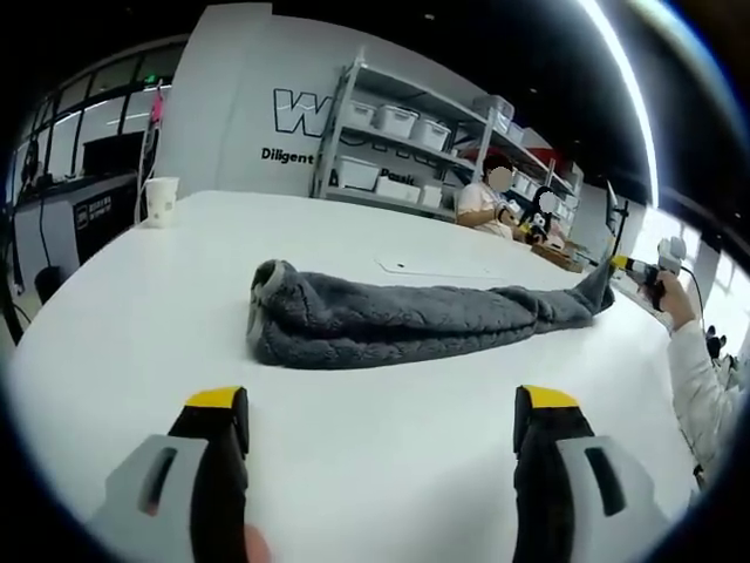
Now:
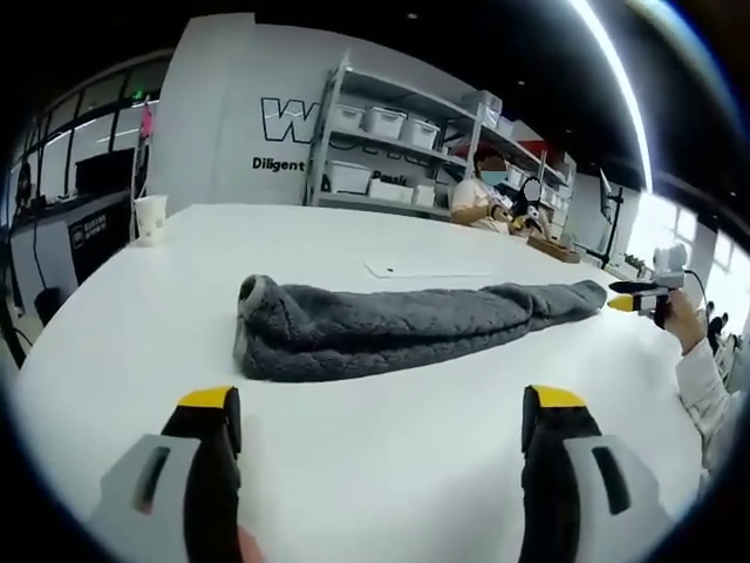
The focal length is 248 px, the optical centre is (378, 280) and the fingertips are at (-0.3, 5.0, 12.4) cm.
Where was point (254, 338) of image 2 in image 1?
[270, 323]
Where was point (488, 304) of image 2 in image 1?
[495, 304]
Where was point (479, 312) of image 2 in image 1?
[487, 311]
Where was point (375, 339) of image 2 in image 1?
[390, 330]
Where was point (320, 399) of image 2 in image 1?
[332, 388]
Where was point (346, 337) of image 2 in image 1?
[362, 326]
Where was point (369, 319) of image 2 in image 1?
[387, 310]
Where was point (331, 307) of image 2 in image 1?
[347, 297]
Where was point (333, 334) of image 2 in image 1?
[350, 323]
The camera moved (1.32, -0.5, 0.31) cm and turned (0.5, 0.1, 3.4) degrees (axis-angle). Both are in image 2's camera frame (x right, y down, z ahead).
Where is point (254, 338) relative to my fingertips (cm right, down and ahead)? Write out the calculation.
In image 1: (270, 323)
Lens distortion: too large to triangulate
Depth ≈ 15.1 cm
Right of the camera ≈ -8.5 cm
Down from the camera ≈ 4.0 cm
From the fingertips = (right, down, depth) - fingertips = (-8.5, 4.0, 15.1) - (-0.3, 5.0, 12.4) = (-8.2, -1.0, 2.7) cm
Between the fingers? no
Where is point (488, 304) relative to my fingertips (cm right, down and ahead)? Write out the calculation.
In image 1: (495, 304)
Lens distortion: small
Corrected for the turn = (495, 304) rotated by (-0.5, -0.1, -3.4) degrees = (496, 299)
Shift in x = 496 - 488 = 8 px, too small to triangulate
Depth ≈ 26.1 cm
Right of the camera ≈ 12.4 cm
Down from the camera ≈ 2.7 cm
From the fingertips = (right, down, depth) - fingertips = (12.4, 2.7, 26.1) - (-0.3, 5.0, 12.4) = (12.7, -2.3, 13.7) cm
Between the fingers? no
